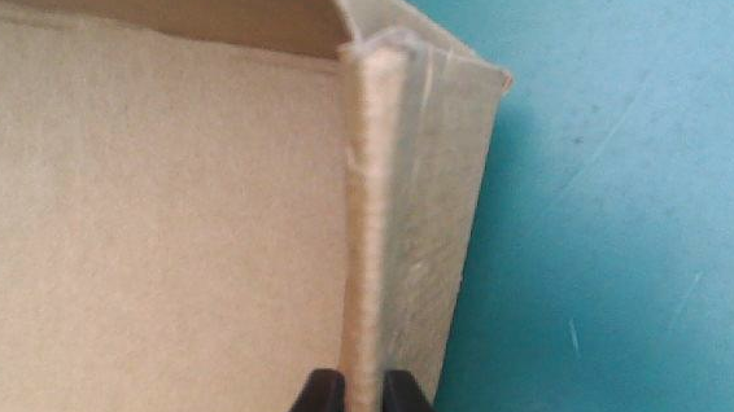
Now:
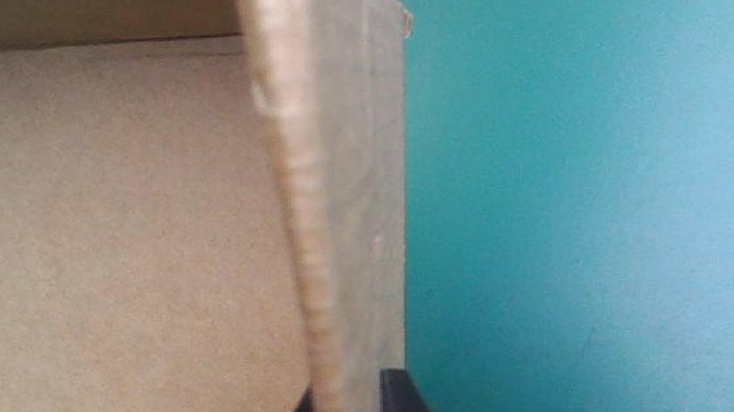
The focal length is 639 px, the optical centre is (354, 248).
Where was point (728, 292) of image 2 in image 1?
out of view
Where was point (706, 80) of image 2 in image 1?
out of view
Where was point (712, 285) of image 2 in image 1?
out of view
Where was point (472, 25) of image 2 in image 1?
out of view
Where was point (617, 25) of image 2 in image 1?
out of view
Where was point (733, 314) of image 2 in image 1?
out of view
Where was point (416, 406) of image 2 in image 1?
on the gripper
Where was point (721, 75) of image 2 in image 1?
out of view
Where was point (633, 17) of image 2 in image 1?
out of view
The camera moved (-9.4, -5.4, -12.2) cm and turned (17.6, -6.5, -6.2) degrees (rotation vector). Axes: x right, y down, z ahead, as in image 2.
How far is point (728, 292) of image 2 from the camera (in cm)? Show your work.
Same point in image 1: out of view, so can't triangulate
Depth ≈ 31.8 cm
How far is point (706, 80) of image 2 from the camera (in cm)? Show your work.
Same point in image 1: out of view, so can't triangulate
Depth ≈ 35.0 cm
